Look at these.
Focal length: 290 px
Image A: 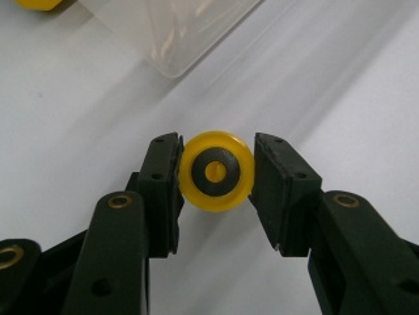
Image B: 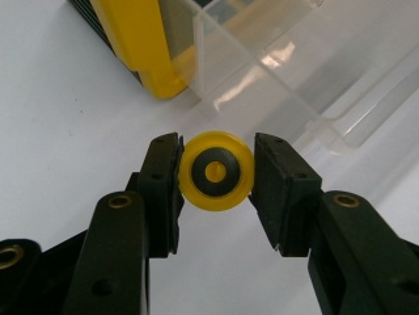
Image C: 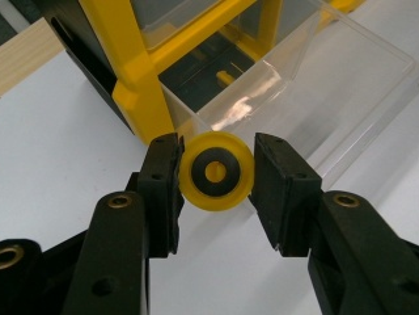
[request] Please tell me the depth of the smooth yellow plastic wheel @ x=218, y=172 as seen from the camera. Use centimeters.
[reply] Its depth is about 9.4 centimetres.
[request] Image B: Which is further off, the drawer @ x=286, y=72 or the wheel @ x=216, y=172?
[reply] I'd go with the drawer.
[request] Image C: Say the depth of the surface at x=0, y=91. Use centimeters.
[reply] I'd say 32.3 centimetres.
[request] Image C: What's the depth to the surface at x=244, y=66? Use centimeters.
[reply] Close to 27.4 centimetres.
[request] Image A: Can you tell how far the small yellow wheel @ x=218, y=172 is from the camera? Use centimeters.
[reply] 9.4 centimetres or so.
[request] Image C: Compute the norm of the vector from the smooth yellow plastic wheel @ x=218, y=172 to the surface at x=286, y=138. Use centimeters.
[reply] approx 18.4 centimetres
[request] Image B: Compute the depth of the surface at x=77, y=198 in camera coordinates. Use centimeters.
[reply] Close to 19.2 centimetres.
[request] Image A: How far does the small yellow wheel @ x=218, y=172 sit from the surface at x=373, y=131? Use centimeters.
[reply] It's about 9.5 centimetres.
